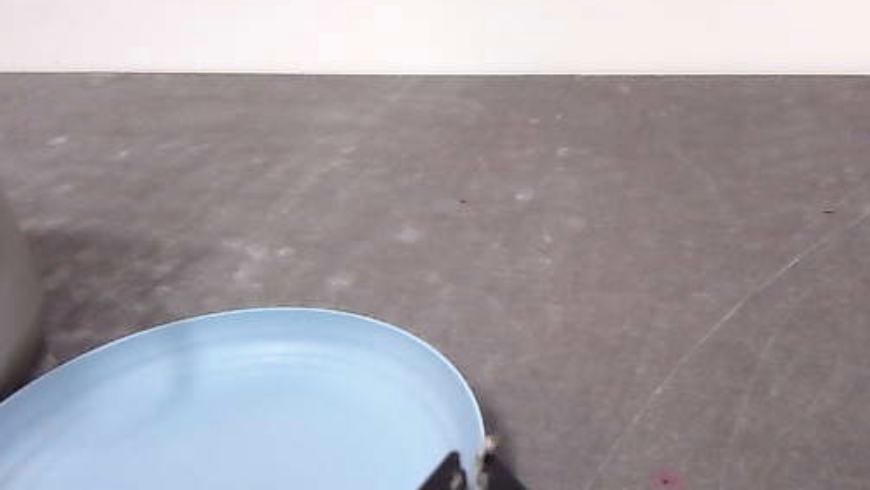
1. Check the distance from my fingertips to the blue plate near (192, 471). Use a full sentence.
Distance from the claw tips to the blue plate is estimated at 20.8 centimeters.
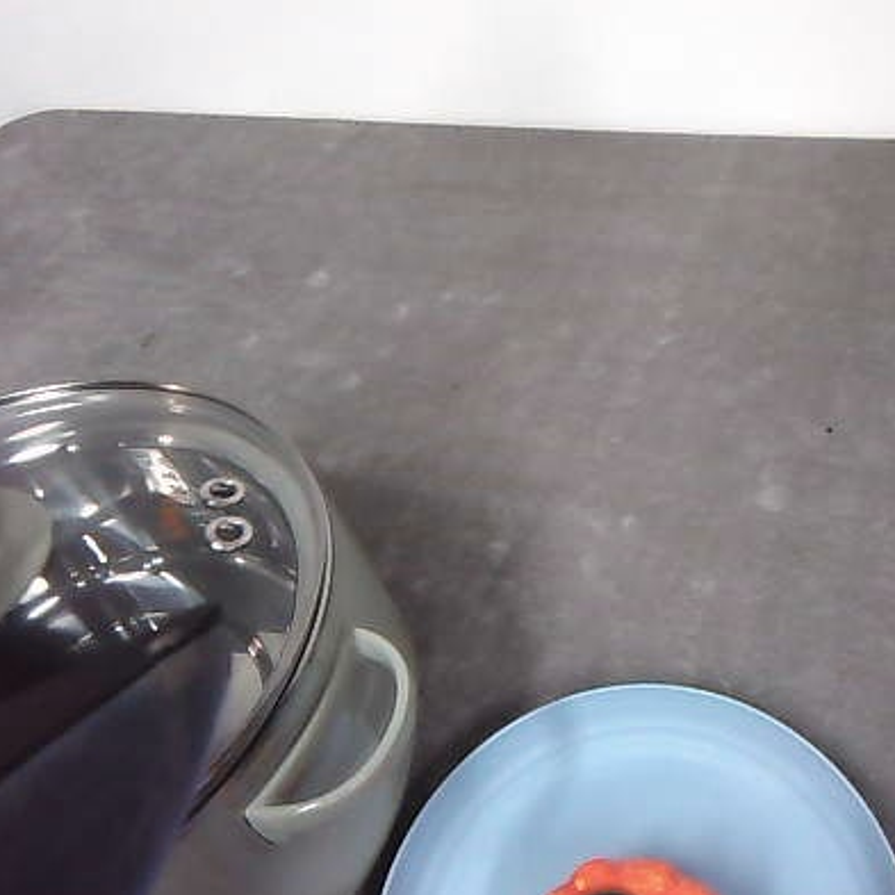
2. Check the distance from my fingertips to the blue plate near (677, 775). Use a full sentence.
Distance from the claw tips to the blue plate is estimated at 32.5 centimeters.
